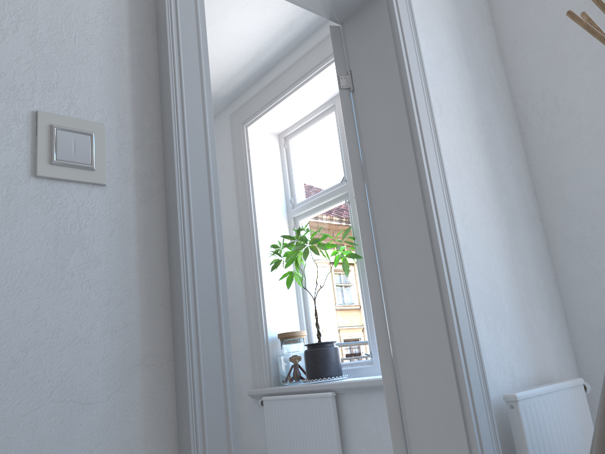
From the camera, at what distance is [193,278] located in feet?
3.32

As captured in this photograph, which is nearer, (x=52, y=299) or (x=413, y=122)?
(x=52, y=299)

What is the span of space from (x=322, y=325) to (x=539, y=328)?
193cm

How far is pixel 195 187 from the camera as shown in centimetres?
107

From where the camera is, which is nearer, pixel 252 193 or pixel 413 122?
pixel 413 122

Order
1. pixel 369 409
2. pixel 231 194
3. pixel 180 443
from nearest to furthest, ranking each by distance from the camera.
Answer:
pixel 180 443
pixel 369 409
pixel 231 194

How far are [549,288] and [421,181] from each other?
31.9 inches

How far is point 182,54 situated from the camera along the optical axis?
1.15m

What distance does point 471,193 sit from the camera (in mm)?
1861

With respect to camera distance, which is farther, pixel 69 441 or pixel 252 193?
pixel 252 193

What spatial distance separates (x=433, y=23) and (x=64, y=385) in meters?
1.81

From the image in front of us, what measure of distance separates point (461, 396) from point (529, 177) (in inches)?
44.3

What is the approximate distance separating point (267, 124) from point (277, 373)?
1.82m

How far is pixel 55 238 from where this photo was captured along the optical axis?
917 mm

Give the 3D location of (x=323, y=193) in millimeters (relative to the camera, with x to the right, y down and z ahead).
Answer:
(149, -273, 3731)

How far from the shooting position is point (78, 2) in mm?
1072

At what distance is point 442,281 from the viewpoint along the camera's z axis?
5.08 ft

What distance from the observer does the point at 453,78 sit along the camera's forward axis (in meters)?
2.01

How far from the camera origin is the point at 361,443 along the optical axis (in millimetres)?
2825

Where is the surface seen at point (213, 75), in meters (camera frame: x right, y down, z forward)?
(-0.64, -1.11, 3.75)

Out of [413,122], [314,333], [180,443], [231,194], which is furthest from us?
[231,194]

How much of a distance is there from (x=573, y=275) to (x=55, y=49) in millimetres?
1923

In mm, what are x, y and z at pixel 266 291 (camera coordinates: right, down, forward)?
(-250, 418, 3665)
